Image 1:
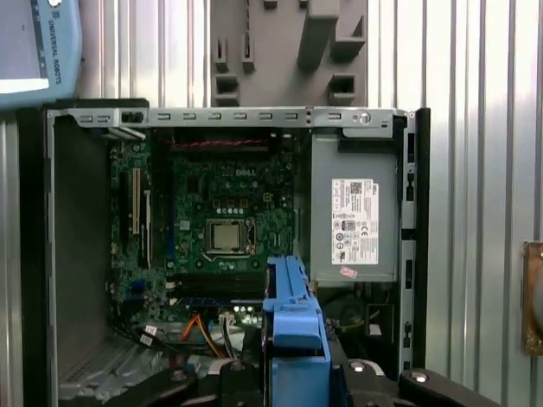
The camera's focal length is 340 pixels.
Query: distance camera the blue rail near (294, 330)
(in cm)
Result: 13
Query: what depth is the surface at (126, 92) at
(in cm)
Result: 47
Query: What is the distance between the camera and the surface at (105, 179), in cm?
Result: 44
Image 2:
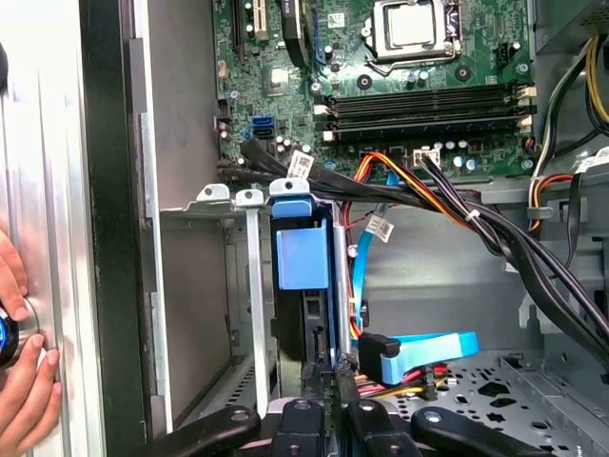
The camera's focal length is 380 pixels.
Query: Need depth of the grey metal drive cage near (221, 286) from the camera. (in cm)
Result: 31
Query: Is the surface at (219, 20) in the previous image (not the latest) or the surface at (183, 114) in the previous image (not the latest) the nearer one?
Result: surface at (183, 114) in the previous image (not the latest)
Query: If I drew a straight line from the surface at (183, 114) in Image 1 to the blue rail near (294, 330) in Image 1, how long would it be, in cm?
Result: 22
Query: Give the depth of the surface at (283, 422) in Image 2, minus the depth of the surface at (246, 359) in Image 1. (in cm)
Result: -2
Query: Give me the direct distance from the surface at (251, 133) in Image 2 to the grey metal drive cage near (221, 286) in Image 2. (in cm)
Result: 13
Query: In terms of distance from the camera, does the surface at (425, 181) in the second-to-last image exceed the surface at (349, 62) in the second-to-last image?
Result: no
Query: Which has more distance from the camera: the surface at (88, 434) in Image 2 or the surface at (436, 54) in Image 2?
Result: surface at (88, 434) in Image 2
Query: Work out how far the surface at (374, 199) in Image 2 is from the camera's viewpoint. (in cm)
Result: 24
